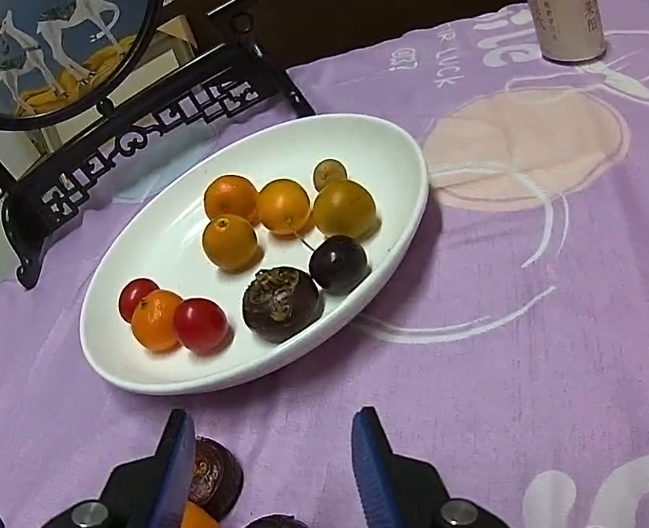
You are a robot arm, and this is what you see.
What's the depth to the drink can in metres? 0.331 m.
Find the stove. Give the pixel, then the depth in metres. Not in view.
